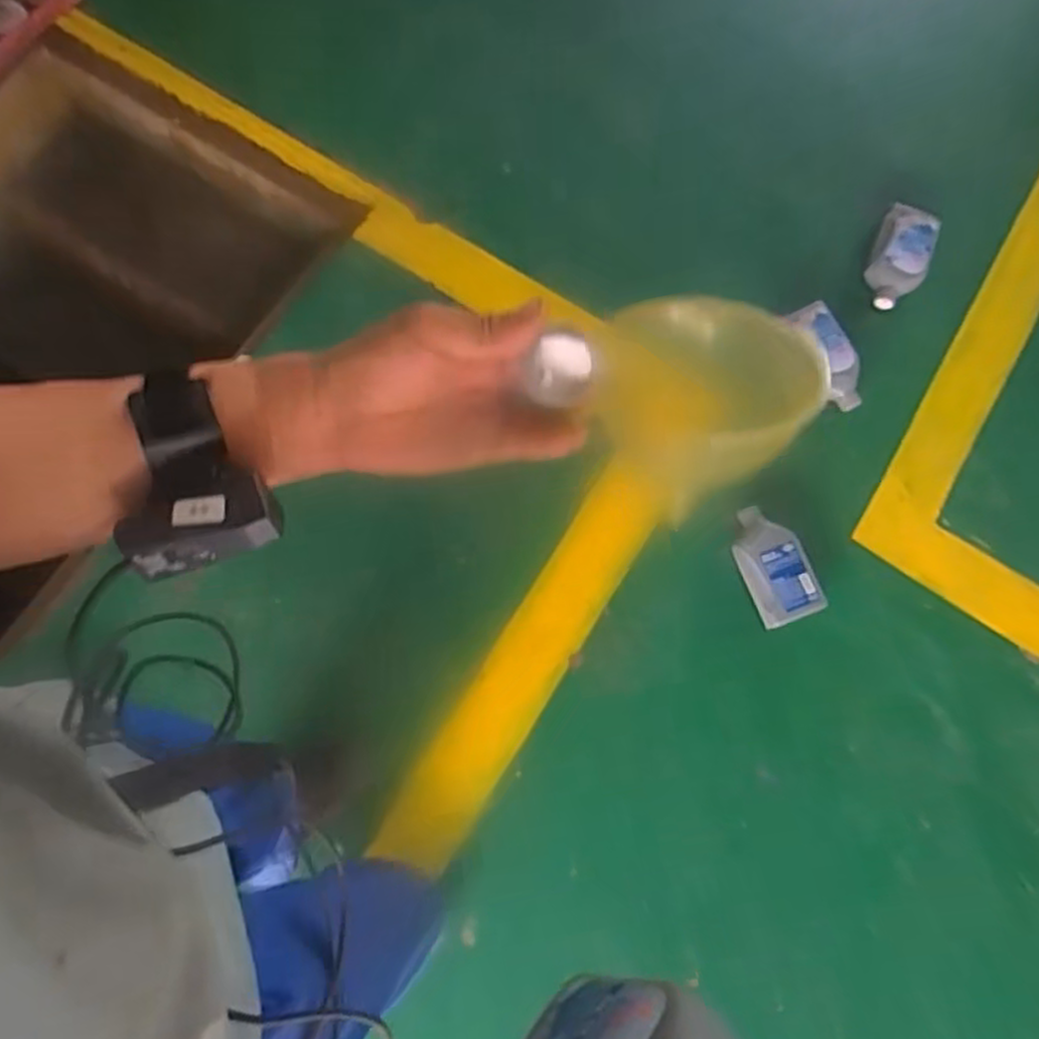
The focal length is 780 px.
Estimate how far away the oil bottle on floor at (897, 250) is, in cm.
155.7
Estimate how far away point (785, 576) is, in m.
1.363
